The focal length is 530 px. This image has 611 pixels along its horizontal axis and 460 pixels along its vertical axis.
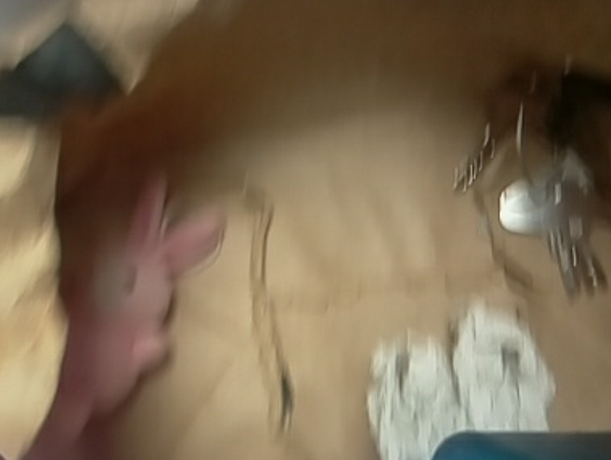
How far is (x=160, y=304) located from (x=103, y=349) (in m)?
0.028

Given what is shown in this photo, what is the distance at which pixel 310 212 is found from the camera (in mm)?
235

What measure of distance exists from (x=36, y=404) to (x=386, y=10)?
7.27 inches

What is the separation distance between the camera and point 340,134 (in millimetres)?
245

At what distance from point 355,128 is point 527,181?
77 mm

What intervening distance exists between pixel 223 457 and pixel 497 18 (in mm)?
189

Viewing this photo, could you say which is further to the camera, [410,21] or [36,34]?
[410,21]

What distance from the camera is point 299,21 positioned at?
20.6 cm

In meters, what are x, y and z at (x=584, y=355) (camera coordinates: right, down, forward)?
(0.113, 0.051, 0.227)

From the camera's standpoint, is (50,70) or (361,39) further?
(361,39)

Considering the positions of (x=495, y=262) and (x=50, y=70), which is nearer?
(x=50, y=70)

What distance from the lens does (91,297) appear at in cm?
18.0

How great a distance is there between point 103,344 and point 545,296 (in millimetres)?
179

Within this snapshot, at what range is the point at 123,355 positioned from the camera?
0.185 metres

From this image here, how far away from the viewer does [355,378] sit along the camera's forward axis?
8.48 inches

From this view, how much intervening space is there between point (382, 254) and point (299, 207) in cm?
4.0

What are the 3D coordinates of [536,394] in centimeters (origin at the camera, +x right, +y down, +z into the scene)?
(8.6, 6.1, 20.5)

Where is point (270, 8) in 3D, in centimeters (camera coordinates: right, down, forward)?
(-1.2, -7.4, 18.7)

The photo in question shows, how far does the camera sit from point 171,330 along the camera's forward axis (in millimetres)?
211

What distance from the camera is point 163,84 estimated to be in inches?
7.84

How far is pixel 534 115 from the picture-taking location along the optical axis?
252mm
